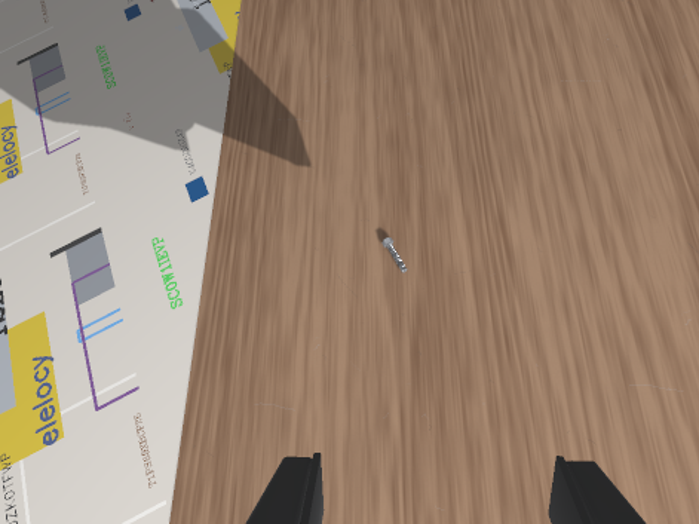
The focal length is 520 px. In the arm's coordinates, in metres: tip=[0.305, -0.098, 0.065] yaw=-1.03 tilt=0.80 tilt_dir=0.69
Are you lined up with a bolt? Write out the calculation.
Bolt: at (394, 253)
Spot straight below the gripper: (457, 485)
Gap right in the image ≈ -0.025 m
Gap up in the image ≈ 0.100 m
Image right, in the arm's axes = (cos(yaw), sin(yaw)) = (cos(-1.03), sin(-1.03)) = (0.515, -0.857)
Image up, in the arm's axes = (-sin(yaw), cos(yaw)) = (0.857, 0.515)
Move = gap right × image right + gap up × image up = -0.025 × (0.515, -0.857) + 0.100 × (0.857, 0.515) = (0.073, 0.073) m
Target = tip + move = (0.305, -0.098) + (0.073, 0.073) = (0.378, -0.025) m
Distance to move = √(0.073² + 0.073²) = 0.103 m
Lined up (within 0.02 m)? 0.103 ≥ 0.02, so no
